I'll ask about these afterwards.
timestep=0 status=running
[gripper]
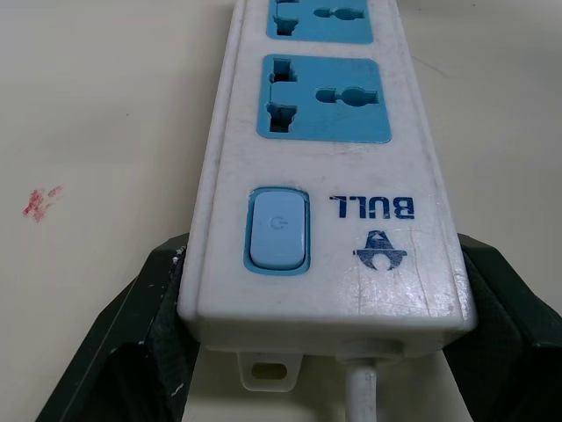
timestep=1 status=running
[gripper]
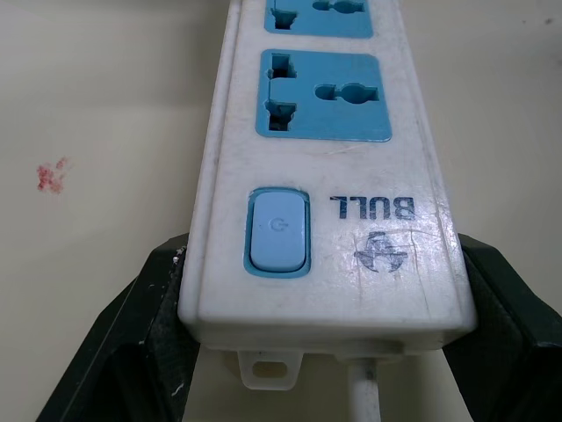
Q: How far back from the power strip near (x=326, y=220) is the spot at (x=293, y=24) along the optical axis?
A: 3.2cm
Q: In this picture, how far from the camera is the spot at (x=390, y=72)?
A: 9.6cm
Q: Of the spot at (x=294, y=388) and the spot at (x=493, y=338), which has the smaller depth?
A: The spot at (x=493, y=338)
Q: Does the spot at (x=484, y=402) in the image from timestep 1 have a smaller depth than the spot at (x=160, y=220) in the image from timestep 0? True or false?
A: True
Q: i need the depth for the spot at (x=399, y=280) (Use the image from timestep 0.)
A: 6.7cm
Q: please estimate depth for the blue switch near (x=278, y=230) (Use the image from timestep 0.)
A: 7.1cm
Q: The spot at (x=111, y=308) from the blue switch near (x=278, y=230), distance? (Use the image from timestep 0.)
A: 3.4cm
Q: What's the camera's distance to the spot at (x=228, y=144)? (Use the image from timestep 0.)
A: 8.3cm
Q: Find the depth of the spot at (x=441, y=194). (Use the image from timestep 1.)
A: 7.6cm
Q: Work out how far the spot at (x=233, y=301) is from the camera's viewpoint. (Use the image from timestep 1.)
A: 6.4cm
